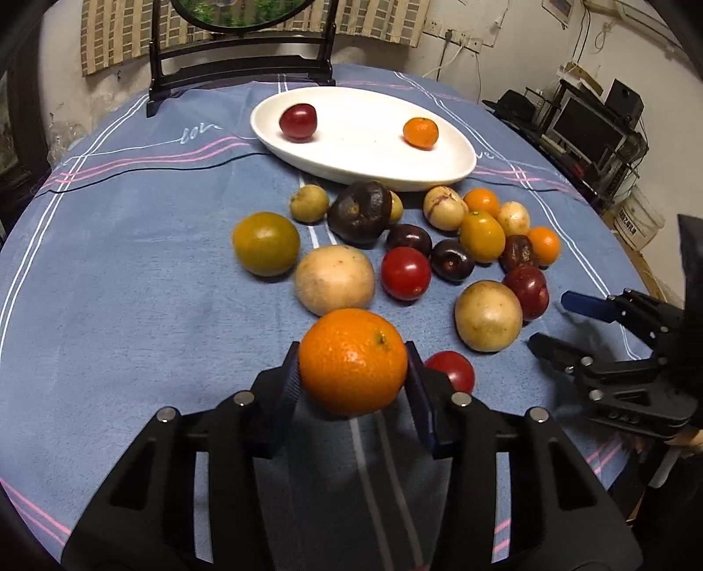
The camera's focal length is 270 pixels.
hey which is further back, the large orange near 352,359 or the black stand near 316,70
the black stand
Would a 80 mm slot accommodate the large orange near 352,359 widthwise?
yes
